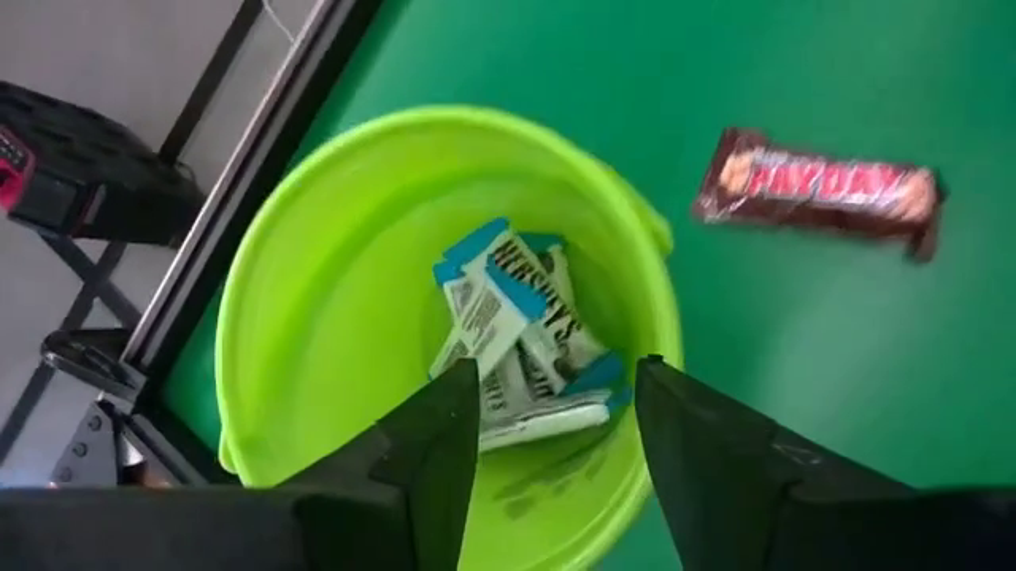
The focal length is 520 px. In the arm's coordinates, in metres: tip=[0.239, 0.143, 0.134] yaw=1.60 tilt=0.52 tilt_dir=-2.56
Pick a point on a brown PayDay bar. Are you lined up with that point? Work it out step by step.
Brown PayDay bar: pixel (773, 184)
Where the gripper would land: (610, 361)
Gap right in the picture ≈ 0.065 m
Gap up in the picture ≈ 0.071 m
Picture right, in the arm's axes = (cos(yaw), sin(yaw)) = (cos(1.60), sin(1.60)) = (-0.029, 1.000)
Picture up, in the arm's axes = (-sin(yaw), cos(yaw)) = (-1.000, -0.029)
Move = gap right × picture right + gap up × picture up = 0.065 × (-0.029, 1.000) + 0.071 × (-1.000, -0.029) = (-0.073, 0.063) m
Goal = tip + move = (0.239, 0.143) + (-0.073, 0.063) = (0.166, 0.206) m
Distance to move = √((-0.073)² + 0.063²) = 0.096 m
Lined up (within 0.02 m)? 0.096 ≥ 0.02, so no
